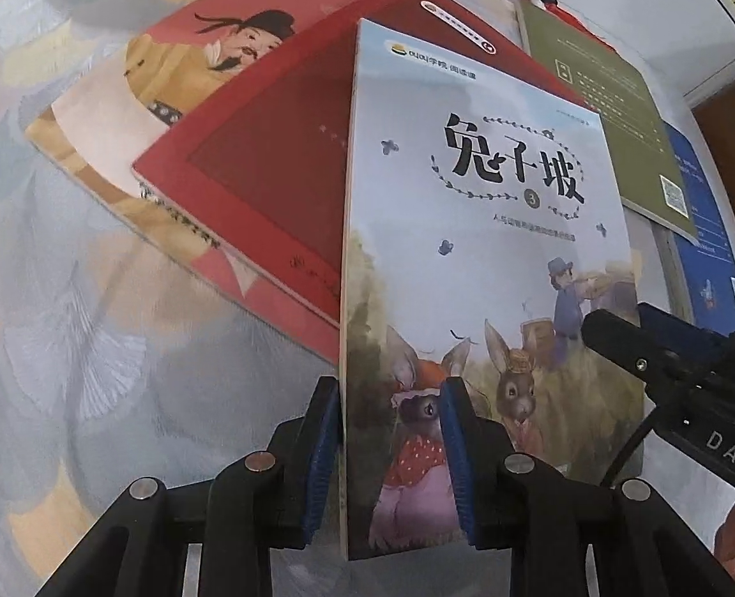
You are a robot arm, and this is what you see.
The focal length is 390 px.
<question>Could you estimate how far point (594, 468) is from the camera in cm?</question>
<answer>14.8 centimetres</answer>
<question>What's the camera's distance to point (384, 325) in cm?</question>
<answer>13.2 centimetres</answer>
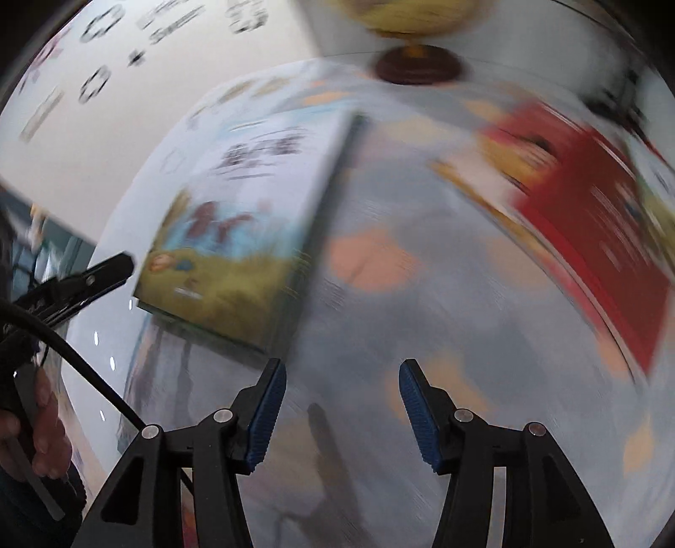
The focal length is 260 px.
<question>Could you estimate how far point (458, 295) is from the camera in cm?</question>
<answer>13.3 centimetres</answer>
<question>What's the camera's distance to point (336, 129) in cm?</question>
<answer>18.5 centimetres</answer>
